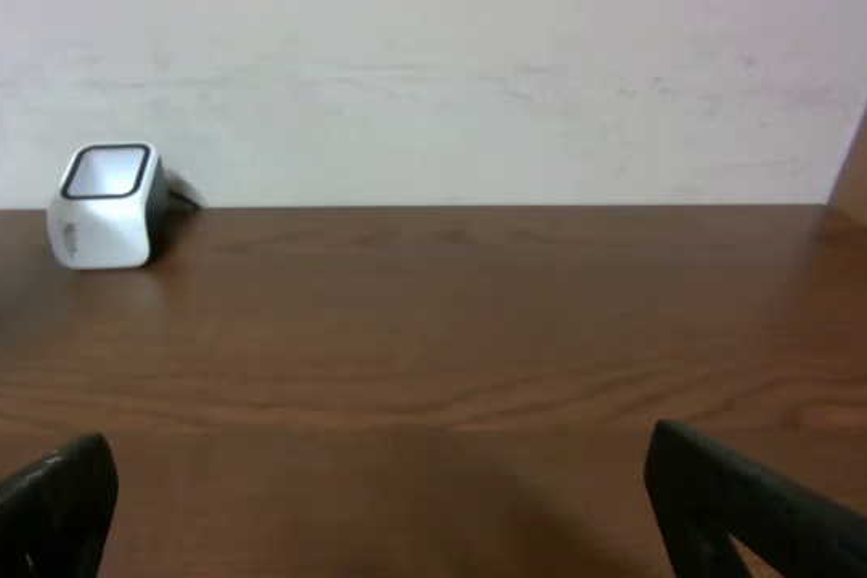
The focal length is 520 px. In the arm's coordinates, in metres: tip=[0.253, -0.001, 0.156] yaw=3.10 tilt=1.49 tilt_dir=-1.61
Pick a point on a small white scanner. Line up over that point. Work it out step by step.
Small white scanner: at (106, 209)
Going straight down, the gripper lands: below the image
Offset right in the image ≈ -0.239 m
Offset up in the image ≈ 0.367 m
Image right, in the arm's axes = (cos(yaw), sin(yaw)) = (cos(3.10), sin(3.10)) = (-0.999, 0.042)
Image up, in the arm's axes = (-sin(yaw), cos(yaw)) = (-0.042, -0.999)
Move = offset right × image right + offset up × image up = -0.239 × (-0.999, 0.042) + 0.367 × (-0.042, -0.999) = (0.223, -0.377) m
Target = tip + move = (0.253, -0.001) + (0.223, -0.377) = (0.476, -0.378) m
Distance to move = √(0.223² + (-0.377)²) = 0.438 m
Lined up already (within 0.02 m)? 0.438 ≥ 0.02, so no
